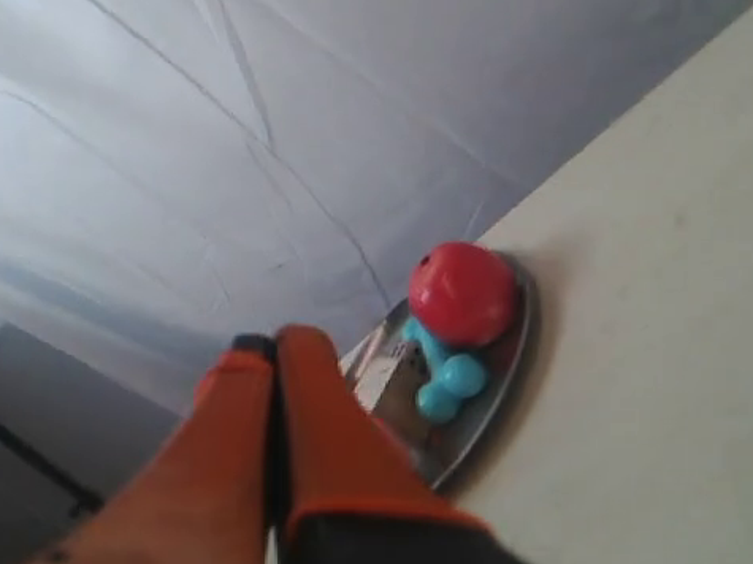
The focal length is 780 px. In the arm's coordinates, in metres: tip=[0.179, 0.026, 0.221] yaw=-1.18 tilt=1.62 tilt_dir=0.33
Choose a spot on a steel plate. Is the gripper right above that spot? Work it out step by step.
Steel plate: at (508, 376)
Where the gripper would land: below the image
Offset right in the image ≈ -0.069 m
Offset up in the image ≈ 0.362 m
Image right, in the arm's axes = (cos(yaw), sin(yaw)) = (cos(-1.18), sin(-1.18)) = (0.381, -0.925)
Image up, in the arm's axes = (-sin(yaw), cos(yaw)) = (0.925, 0.381)
Move = offset right × image right + offset up × image up = -0.069 × (0.381, -0.925) + 0.362 × (0.925, 0.381) = (0.309, 0.202) m
New position = tip + move = (0.179, 0.026) + (0.309, 0.202) = (0.488, 0.228) m
Distance to move = √(0.309² + 0.202²) = 0.369 m
Lined up (within 0.02 m)? 0.369 ≥ 0.02, so no
